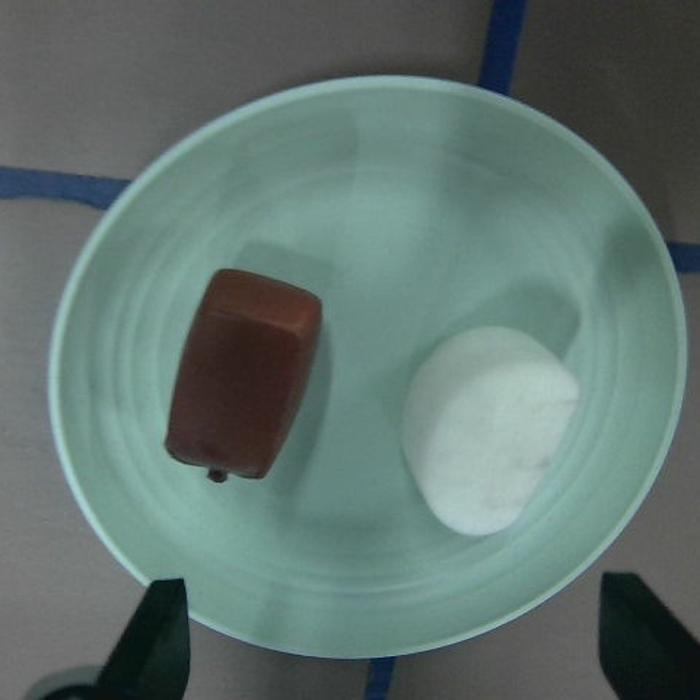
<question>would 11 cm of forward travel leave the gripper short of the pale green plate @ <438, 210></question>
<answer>no</answer>
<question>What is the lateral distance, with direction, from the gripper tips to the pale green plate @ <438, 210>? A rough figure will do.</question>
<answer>2 cm to the right</answer>
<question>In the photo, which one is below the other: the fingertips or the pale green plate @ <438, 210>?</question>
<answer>the fingertips</answer>
